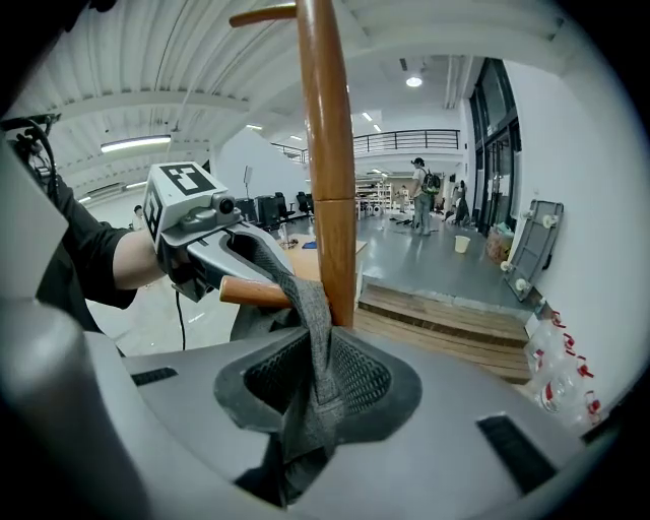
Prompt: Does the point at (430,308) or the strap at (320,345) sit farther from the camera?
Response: The point at (430,308)

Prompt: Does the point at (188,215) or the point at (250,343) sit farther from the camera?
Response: The point at (188,215)

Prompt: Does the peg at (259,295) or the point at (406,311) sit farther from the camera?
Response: The point at (406,311)

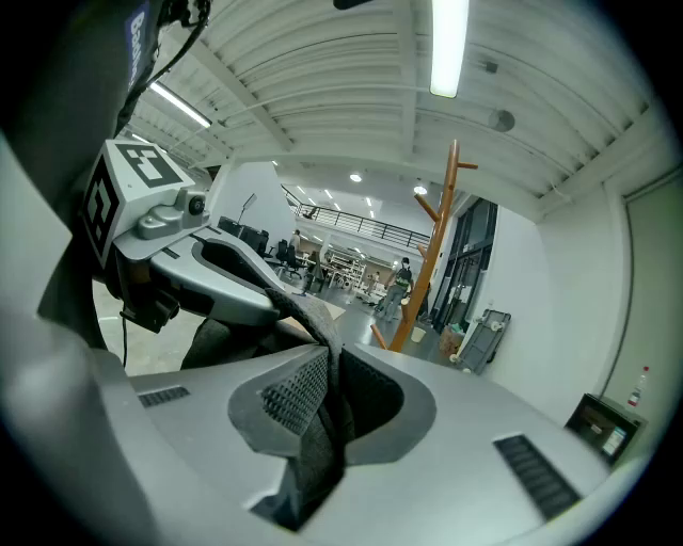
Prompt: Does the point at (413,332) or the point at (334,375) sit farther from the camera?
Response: The point at (413,332)

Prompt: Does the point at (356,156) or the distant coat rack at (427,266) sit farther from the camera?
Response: The point at (356,156)

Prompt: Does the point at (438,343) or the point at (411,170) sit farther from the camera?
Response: The point at (438,343)

